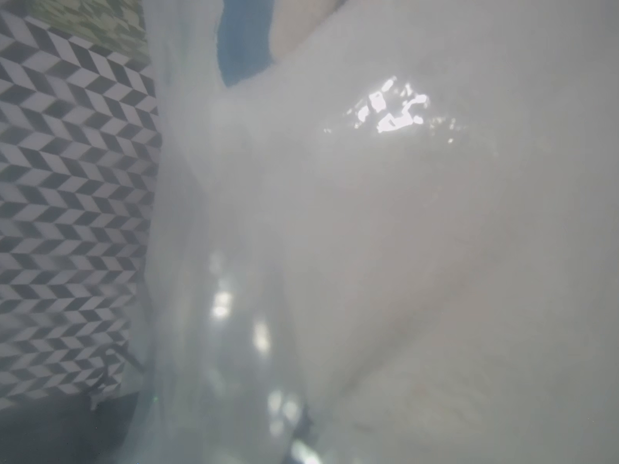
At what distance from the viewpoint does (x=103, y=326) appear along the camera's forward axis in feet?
1.754

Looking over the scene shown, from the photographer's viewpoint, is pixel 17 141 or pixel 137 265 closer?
pixel 17 141

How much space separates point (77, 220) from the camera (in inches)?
17.65

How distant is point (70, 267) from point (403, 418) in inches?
23.58

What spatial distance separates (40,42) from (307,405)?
1.627 feet

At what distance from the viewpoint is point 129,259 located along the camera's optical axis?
1.686ft

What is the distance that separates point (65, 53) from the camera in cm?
34.3

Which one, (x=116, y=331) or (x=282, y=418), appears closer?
(x=282, y=418)

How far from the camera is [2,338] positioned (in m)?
0.443

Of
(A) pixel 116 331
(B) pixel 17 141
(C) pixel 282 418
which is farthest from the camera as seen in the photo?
(A) pixel 116 331

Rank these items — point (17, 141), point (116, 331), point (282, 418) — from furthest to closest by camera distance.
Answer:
point (116, 331)
point (17, 141)
point (282, 418)

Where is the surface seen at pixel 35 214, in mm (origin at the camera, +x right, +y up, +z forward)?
(-437, 25, 411)

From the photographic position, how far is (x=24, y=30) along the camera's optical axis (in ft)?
1.032

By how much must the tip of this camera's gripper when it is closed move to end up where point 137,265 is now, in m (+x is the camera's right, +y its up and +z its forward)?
(-0.349, -0.011, 0.424)

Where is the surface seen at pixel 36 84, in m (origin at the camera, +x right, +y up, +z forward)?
(-0.359, 0.180, 0.340)

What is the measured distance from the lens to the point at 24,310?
0.457m

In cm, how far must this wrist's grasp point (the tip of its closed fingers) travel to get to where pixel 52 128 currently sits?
50.1

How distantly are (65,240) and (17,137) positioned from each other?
16.8 cm

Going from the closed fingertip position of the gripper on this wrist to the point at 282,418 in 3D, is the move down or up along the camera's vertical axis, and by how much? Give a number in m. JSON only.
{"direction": "down", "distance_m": 0.044}

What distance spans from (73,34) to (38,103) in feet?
0.320

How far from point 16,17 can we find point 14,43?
0.028 meters

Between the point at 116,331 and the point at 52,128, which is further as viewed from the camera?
the point at 116,331

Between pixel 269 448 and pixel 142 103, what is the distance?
48.2 cm

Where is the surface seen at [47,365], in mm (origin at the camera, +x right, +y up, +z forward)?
(-495, -234, 486)

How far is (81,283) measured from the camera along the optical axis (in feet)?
1.603

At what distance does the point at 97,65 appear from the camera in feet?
1.213
